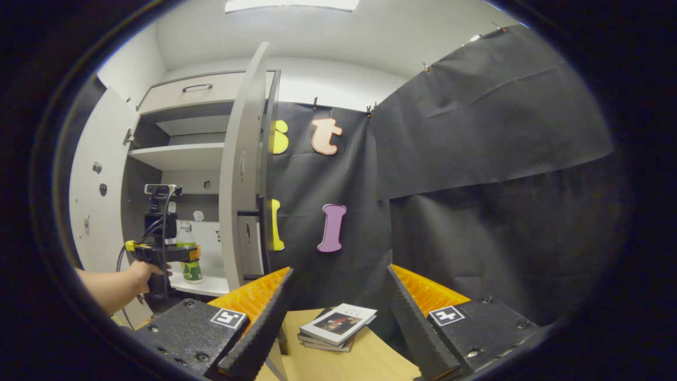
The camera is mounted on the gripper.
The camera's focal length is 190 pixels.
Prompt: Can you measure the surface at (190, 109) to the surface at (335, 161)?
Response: Close to 0.806 meters.

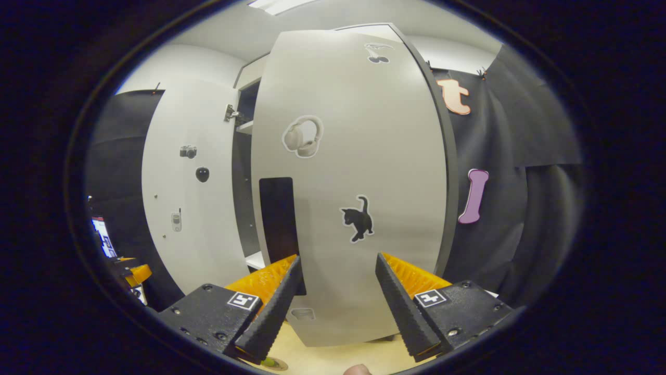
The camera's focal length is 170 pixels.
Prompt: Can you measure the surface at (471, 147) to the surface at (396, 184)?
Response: Close to 0.694 meters.

